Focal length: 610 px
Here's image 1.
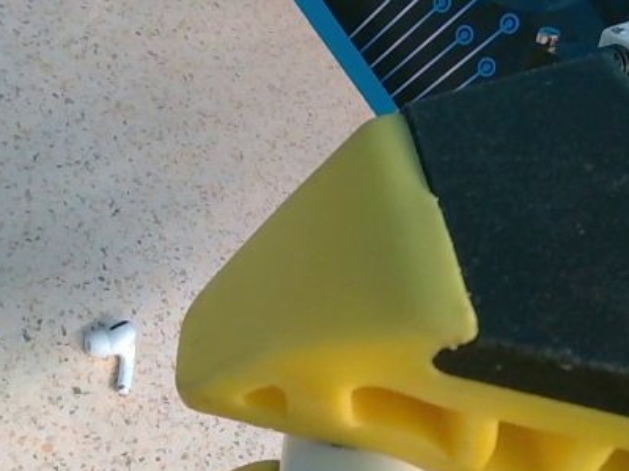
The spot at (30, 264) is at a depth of 28.7 centimeters.
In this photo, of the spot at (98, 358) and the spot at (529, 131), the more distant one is the spot at (98, 358).
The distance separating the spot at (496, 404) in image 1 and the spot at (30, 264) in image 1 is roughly 27.8 centimeters.
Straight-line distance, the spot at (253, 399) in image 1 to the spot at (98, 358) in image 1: 24.3 centimeters.
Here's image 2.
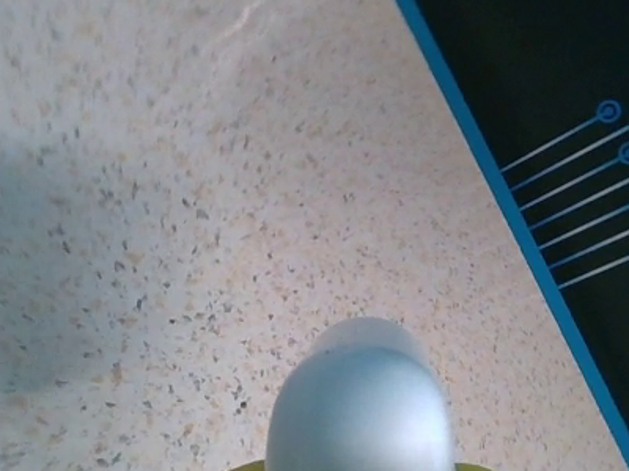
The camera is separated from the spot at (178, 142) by 23.1 centimeters.
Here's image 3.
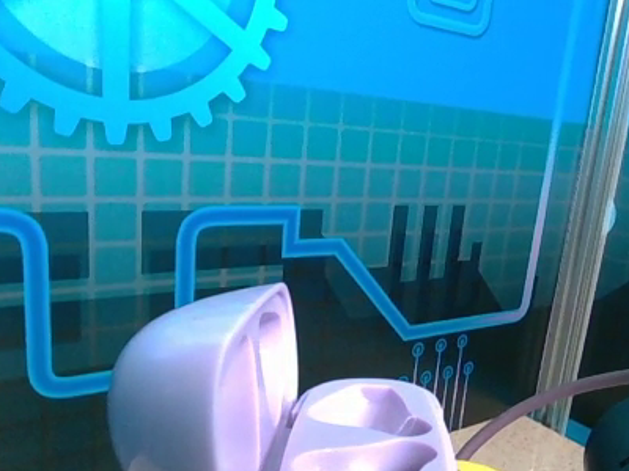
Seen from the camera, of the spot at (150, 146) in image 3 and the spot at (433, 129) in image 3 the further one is the spot at (433, 129) in image 3.
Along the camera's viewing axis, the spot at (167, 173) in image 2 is 22.0 centimeters out.
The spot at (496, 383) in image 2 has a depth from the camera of 32.7 centimeters.
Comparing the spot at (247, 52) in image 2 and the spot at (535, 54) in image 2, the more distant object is the spot at (535, 54) in image 2.
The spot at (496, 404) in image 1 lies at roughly 5.0 centimeters from the camera.
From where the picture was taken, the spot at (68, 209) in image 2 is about 18.4 centimeters away.
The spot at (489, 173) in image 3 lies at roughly 71.1 centimeters from the camera.
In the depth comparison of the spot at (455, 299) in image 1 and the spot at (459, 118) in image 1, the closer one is the spot at (455, 299) in image 1.
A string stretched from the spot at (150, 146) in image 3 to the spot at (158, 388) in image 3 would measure 46.2 centimeters.
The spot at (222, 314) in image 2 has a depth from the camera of 20.8 centimeters.
